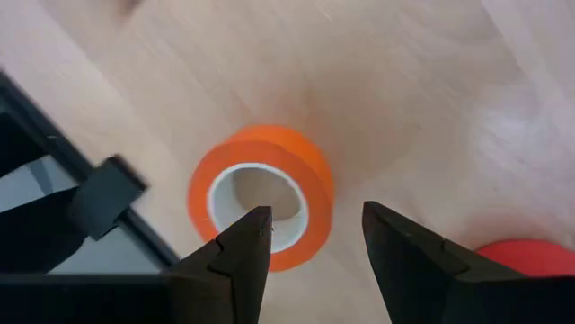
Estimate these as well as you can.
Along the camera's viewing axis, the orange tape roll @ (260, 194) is 147 millimeters out.
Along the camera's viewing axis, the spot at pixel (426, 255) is 66 millimeters out.
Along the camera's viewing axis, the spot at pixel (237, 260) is 64 millimeters out.
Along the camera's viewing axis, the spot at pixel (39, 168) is 169 millimeters out.
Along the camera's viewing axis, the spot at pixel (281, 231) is 137 millimeters out.
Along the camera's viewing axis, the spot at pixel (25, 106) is 155 millimeters out.
